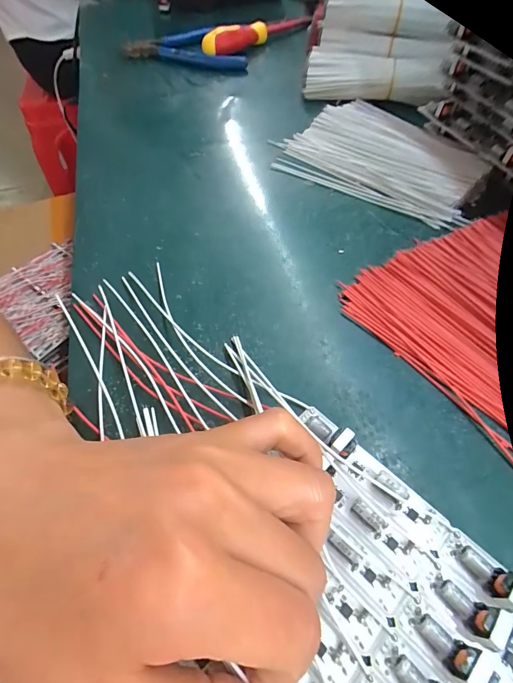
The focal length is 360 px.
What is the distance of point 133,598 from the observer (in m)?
0.074

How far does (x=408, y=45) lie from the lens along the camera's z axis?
0.988 feet

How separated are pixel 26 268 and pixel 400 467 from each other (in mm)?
644

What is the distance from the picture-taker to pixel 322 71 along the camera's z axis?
31.3cm

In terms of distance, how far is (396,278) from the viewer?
0.209 metres

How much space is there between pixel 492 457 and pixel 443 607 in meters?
0.066

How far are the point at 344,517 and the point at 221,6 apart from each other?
55.9cm

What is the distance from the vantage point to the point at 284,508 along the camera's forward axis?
0.377 feet

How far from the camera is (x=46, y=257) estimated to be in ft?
1.979

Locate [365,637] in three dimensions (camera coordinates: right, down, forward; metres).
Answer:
(0.039, 0.106, 0.128)

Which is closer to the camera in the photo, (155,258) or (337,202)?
(155,258)

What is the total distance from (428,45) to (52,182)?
1337 millimetres

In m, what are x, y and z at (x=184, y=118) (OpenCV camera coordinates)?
(-0.065, -0.201, 0.323)

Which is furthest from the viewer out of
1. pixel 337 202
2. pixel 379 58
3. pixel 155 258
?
pixel 379 58

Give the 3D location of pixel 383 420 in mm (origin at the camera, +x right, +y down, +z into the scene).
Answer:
(61, 38, 173)

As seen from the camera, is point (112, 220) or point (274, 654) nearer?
point (274, 654)

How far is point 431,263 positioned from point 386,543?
15.1cm

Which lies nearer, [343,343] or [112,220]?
[343,343]

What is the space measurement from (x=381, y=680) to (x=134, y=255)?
239mm

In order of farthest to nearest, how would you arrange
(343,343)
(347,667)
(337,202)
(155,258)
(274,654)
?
1. (337,202)
2. (155,258)
3. (343,343)
4. (347,667)
5. (274,654)

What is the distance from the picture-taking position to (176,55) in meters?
0.385

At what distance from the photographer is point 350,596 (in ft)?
0.439

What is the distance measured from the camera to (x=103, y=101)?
0.367 metres
